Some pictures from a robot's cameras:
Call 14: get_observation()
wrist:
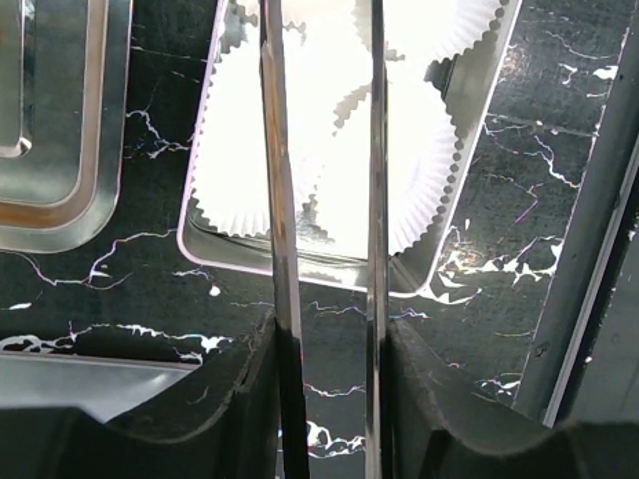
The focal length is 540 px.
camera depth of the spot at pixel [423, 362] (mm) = 106
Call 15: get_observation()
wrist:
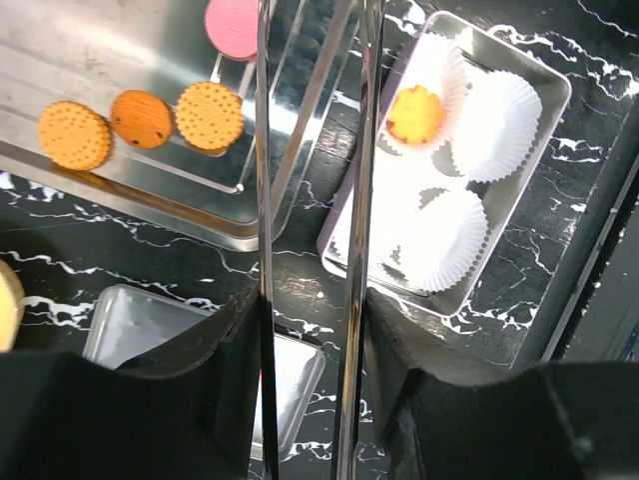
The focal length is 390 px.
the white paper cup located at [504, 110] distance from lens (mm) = 293
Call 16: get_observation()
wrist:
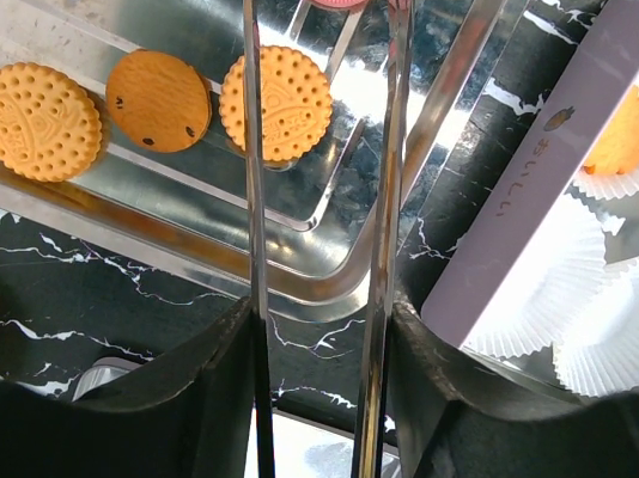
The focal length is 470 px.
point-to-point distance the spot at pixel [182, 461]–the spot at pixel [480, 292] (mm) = 164
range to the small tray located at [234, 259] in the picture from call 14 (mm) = 235
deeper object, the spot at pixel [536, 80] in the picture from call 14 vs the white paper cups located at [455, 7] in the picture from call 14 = spot at pixel [536, 80] in the picture from call 14
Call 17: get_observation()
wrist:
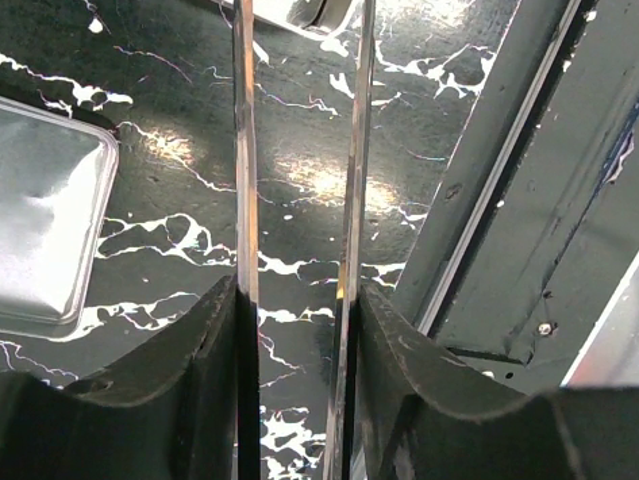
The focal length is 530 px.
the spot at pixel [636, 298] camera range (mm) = 383
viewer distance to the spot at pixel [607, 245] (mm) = 353
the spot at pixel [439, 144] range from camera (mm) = 296
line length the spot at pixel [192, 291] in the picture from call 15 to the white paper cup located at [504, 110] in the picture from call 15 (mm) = 285
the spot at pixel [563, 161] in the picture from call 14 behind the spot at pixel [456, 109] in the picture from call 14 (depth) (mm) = 50
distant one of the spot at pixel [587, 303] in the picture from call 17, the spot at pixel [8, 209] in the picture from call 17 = spot at pixel [587, 303] in the picture from call 17
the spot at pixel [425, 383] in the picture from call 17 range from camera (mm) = 79
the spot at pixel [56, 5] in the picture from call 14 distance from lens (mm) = 235
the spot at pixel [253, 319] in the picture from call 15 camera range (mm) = 117
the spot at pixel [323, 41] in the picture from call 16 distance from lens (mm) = 208
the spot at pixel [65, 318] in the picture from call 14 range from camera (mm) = 279
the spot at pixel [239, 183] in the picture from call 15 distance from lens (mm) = 309
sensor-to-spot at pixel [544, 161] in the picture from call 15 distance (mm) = 327
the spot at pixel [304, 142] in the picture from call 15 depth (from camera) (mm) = 297
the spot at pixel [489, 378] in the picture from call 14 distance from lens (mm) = 331
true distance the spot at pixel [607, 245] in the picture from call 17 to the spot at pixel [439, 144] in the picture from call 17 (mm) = 149
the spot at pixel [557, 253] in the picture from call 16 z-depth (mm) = 222
